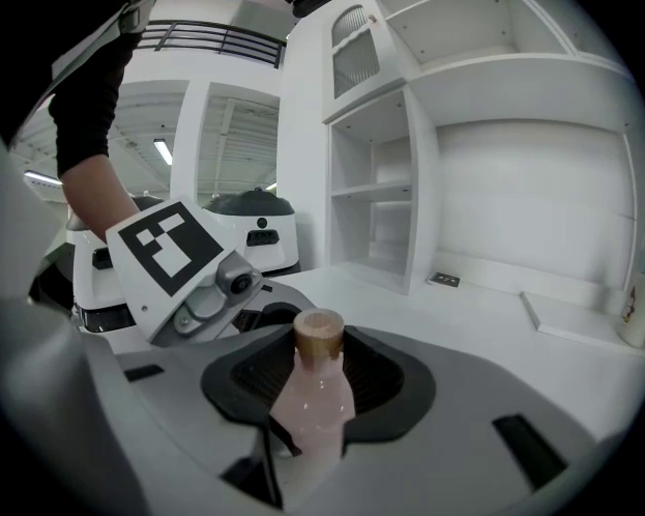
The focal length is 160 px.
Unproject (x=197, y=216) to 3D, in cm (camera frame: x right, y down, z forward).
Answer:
(-9.0, -3.0, 9.1)

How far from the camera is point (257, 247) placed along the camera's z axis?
0.741 meters

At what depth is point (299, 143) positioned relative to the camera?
103.8 centimetres

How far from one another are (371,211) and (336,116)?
37.8 cm

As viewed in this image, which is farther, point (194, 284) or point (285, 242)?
point (285, 242)

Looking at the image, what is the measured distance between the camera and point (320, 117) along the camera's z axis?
809mm

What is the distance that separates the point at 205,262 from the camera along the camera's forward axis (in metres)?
0.084

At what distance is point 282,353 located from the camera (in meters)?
0.090

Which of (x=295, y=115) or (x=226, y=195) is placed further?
(x=295, y=115)

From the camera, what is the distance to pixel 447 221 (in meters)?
0.425

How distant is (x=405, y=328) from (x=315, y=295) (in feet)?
0.651

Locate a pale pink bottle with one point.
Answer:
[312, 402]

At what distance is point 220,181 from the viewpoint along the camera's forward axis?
4088 millimetres

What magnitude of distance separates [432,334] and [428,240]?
251 millimetres

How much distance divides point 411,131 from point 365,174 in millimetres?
318

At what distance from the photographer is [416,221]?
0.296 meters

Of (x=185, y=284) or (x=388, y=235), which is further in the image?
(x=388, y=235)

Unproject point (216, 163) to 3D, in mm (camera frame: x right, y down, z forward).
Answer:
(-2670, -2388, 3094)
